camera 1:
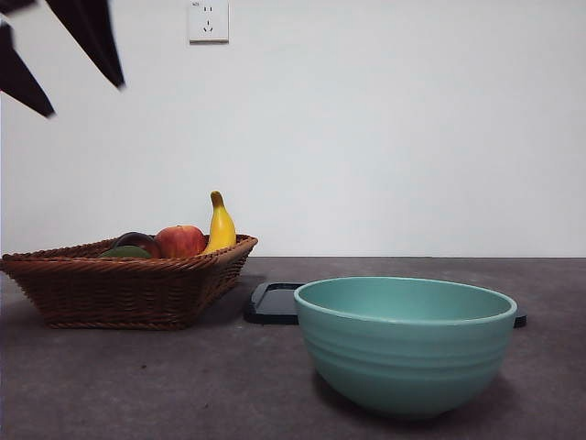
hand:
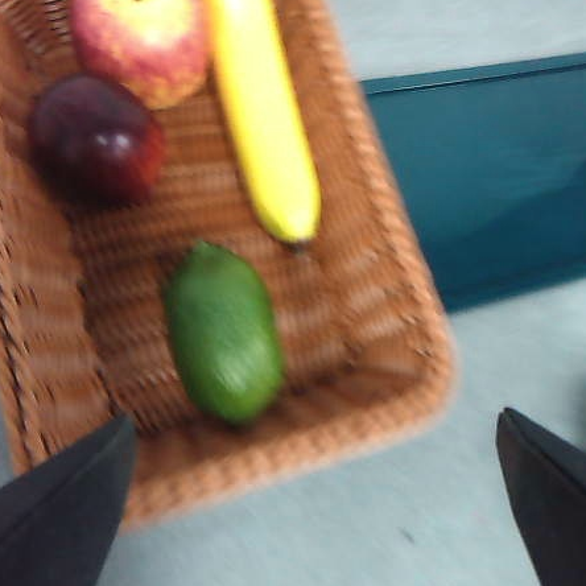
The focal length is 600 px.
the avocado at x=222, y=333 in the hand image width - 5.0 centimeters
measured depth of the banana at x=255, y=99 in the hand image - 31.5 centimeters
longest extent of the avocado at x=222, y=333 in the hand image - 8.7 centimeters
